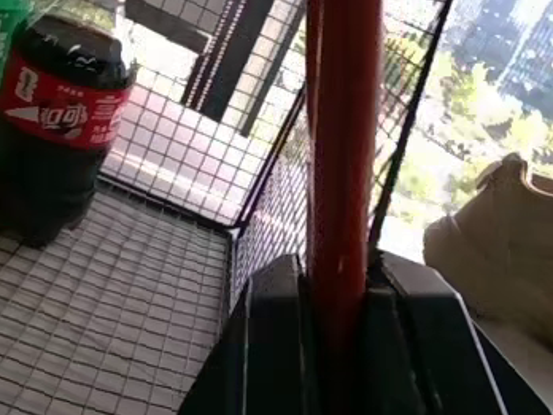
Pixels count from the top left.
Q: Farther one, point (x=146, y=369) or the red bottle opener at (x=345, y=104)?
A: point (x=146, y=369)
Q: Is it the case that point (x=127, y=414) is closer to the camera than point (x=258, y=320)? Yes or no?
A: no
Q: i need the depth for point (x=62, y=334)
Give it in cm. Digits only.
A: 28
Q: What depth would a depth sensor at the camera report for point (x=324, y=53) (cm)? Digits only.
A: 7
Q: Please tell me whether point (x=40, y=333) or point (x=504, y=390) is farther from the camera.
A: point (x=40, y=333)
